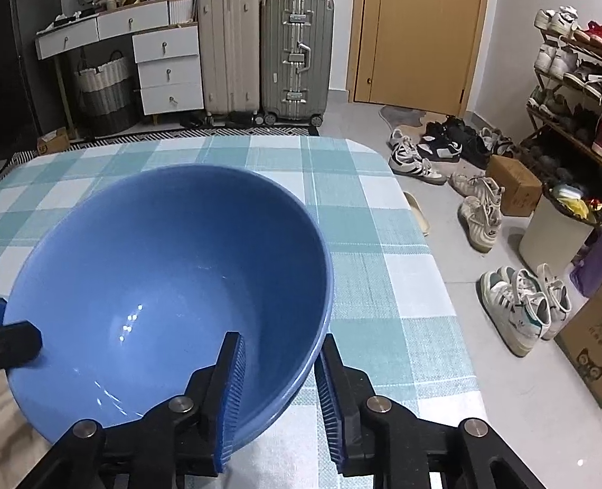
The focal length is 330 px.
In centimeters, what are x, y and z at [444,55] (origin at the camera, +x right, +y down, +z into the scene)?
(112.5, -146.1, 199.9)

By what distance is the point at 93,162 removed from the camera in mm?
471

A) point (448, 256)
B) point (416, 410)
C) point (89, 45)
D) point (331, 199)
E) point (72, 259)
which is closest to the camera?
point (72, 259)

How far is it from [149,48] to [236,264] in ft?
5.99

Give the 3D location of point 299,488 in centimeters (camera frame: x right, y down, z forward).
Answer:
(0.2, 16.0, 16.9)

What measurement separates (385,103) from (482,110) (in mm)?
816

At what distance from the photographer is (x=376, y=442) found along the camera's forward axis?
66 mm

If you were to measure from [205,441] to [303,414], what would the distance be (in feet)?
0.54

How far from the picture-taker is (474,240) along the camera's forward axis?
110.9 cm

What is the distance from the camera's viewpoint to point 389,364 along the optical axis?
24.1 cm

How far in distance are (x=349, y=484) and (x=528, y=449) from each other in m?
0.78

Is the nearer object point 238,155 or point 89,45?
point 238,155

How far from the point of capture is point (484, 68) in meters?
2.01

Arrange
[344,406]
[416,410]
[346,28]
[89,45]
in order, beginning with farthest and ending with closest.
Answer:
[346,28] → [89,45] → [416,410] → [344,406]

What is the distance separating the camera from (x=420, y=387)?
22.5 cm

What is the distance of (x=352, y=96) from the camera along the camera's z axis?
89.21 inches

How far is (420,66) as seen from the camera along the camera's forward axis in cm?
207.7

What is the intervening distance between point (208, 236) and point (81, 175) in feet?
1.35

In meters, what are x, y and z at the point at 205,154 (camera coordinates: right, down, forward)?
(-0.149, -0.145, 0.484)

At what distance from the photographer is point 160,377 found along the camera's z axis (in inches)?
6.54

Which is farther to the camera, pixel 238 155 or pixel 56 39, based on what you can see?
pixel 56 39

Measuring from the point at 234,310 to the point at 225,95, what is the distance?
5.851 ft

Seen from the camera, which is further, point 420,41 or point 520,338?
point 420,41
